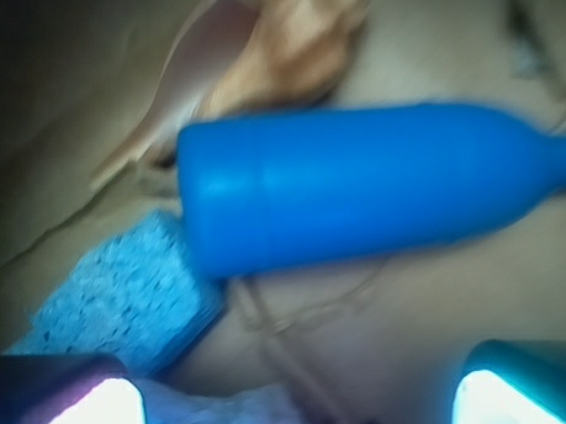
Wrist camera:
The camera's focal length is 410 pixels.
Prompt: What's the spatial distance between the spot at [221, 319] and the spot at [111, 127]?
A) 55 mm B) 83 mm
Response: A

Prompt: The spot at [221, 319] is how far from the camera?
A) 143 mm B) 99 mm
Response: B

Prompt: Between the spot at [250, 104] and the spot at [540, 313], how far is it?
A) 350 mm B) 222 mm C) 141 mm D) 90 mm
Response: D

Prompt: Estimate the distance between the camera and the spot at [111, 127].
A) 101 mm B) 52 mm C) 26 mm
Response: A

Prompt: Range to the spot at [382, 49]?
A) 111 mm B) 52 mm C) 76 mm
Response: A

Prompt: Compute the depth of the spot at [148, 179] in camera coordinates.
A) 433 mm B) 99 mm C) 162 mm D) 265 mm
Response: B

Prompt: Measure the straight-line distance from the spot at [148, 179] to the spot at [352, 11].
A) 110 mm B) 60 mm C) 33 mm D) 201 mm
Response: B

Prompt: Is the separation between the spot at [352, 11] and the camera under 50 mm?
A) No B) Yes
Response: A

